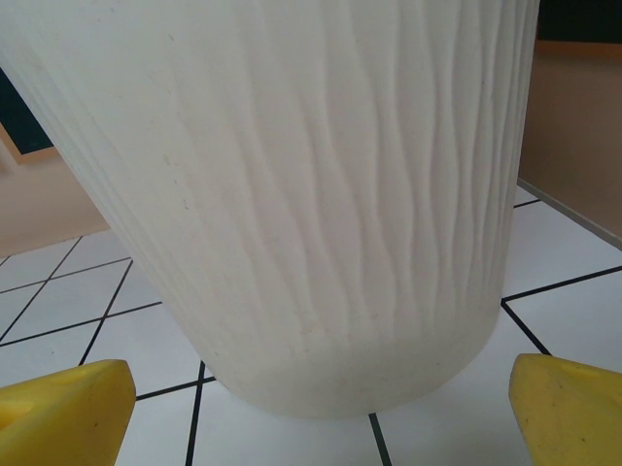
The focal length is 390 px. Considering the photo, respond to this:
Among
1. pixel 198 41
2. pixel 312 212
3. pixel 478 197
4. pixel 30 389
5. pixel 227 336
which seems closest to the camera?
pixel 30 389

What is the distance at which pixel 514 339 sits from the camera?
0.716 ft

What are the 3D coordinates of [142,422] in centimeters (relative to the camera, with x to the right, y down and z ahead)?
(-10.1, 11.2, 22.9)

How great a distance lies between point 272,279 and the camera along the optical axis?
149 mm

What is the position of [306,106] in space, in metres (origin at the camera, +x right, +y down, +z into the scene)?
(-0.001, -0.038, 0.111)

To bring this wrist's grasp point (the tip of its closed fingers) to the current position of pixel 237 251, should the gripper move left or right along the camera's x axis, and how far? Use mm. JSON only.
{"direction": "left", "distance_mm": 29}

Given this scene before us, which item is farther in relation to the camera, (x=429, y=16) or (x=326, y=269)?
(x=326, y=269)

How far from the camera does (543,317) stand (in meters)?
0.226

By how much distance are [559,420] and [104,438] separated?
0.311 feet

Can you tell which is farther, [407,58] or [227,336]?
[227,336]

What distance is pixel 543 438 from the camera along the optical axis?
81 millimetres

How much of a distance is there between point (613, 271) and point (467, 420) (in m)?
0.148

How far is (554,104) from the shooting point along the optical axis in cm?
38.2

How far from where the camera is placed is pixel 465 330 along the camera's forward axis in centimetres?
19.2

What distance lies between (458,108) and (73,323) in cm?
35.2

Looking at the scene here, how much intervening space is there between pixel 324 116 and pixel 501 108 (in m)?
0.073

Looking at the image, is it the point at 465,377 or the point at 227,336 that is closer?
the point at 227,336

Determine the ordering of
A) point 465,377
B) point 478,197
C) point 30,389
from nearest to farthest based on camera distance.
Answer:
point 30,389 < point 478,197 < point 465,377

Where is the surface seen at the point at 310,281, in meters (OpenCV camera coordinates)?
(0.000, 0.017, 0.149)

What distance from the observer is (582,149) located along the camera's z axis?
0.349m

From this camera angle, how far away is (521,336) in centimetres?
21.9

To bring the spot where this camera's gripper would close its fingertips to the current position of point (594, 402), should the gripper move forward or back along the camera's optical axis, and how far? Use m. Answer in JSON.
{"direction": "back", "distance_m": 0.026}

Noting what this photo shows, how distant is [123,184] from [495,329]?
212mm

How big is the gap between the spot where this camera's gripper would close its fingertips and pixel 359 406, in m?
0.118

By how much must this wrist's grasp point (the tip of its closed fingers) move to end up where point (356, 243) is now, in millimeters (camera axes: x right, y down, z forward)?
(15, -32, 47)

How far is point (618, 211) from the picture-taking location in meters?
0.306
